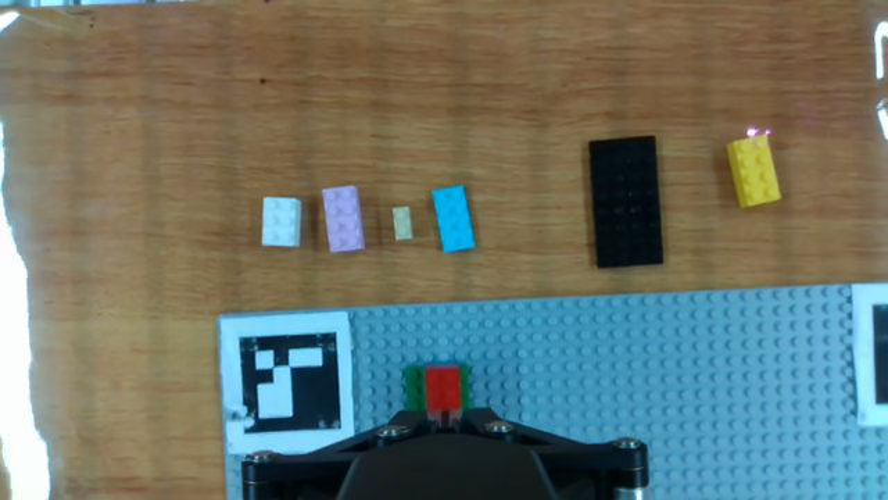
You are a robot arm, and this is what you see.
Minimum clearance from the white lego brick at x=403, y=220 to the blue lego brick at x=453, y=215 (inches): 0.5
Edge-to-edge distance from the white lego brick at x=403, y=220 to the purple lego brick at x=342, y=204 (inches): 0.6
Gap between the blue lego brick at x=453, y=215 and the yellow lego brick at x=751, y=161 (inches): 5.1
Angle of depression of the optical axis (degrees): 87
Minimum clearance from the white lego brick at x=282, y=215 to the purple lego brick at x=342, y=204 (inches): 0.5
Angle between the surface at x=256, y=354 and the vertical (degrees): 89
